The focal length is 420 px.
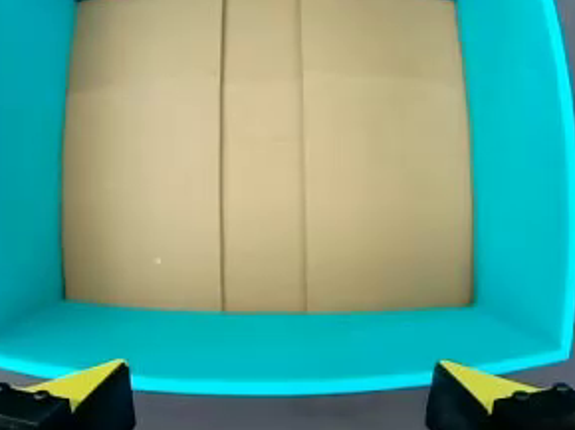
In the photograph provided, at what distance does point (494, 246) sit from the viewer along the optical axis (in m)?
0.300

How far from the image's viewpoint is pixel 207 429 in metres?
0.339

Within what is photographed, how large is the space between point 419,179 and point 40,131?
0.313 meters

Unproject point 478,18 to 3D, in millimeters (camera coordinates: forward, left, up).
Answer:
(292, -158, 161)

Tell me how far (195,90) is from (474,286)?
0.951 feet

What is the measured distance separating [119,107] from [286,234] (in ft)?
0.579

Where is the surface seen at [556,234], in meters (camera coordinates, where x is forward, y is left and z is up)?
(0.215, -0.161, -0.012)

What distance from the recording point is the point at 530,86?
23.3 cm

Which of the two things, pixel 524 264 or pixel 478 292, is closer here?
pixel 524 264

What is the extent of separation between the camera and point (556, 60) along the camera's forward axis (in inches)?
7.87

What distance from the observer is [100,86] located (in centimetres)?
32.7

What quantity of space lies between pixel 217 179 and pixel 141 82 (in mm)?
107

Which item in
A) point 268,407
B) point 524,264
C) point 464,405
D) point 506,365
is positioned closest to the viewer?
point 464,405

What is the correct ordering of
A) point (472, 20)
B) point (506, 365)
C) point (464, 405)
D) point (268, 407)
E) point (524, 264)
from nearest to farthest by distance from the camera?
1. point (464, 405)
2. point (506, 365)
3. point (524, 264)
4. point (472, 20)
5. point (268, 407)

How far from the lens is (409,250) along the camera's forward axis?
33.5 centimetres

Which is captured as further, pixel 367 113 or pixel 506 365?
pixel 367 113

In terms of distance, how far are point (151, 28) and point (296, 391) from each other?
307 millimetres

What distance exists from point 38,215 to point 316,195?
22.5 cm

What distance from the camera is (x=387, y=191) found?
33.4 centimetres

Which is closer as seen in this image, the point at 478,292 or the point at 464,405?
the point at 464,405

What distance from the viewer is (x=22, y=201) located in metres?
0.270

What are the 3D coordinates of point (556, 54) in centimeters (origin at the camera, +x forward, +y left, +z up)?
(20.0, -16.1, 9.5)

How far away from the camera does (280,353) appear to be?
0.796 ft
